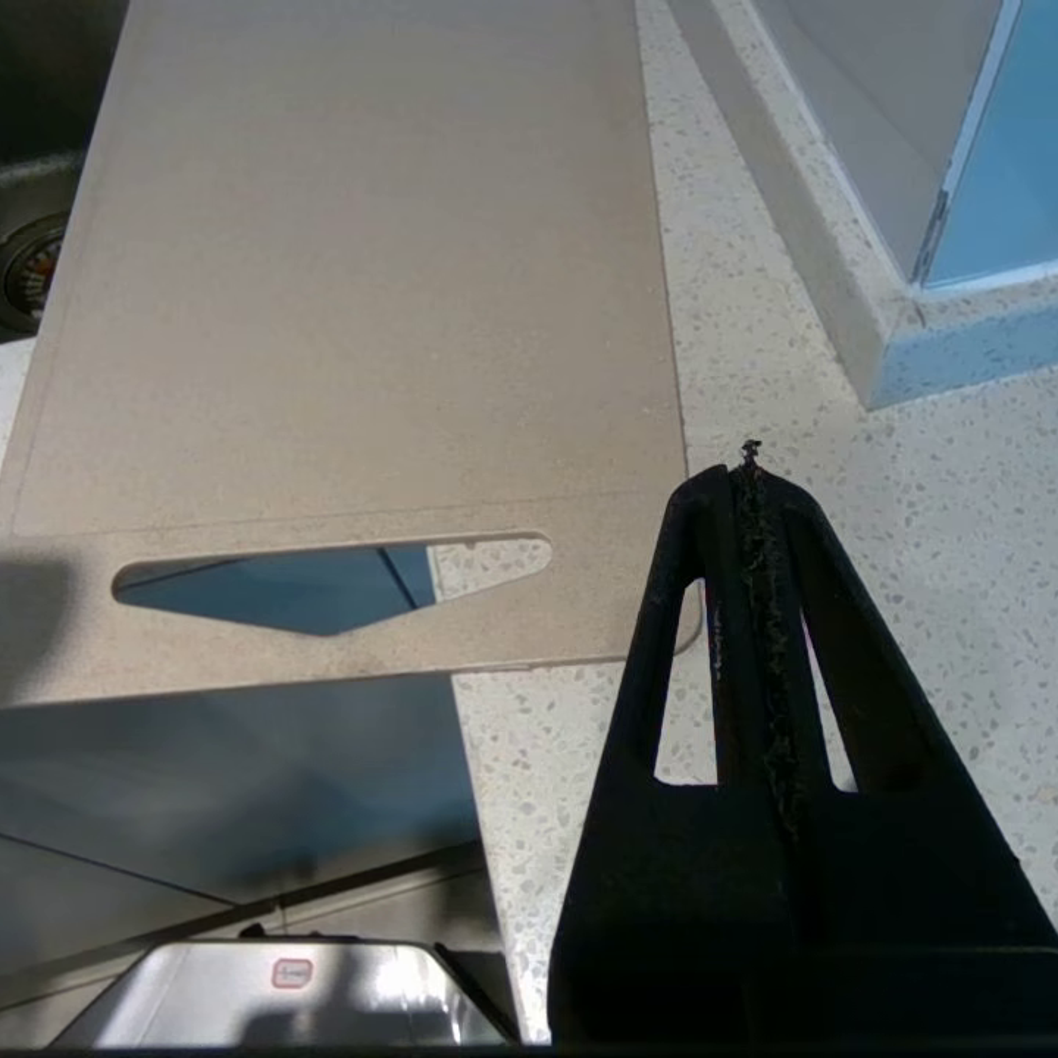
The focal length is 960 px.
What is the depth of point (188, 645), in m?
0.323
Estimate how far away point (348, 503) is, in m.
0.355
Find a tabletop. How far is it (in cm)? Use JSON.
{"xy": [1026, 616], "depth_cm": 32.6}
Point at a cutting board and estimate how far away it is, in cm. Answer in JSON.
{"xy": [369, 281], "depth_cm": 39.9}
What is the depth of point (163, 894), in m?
0.881
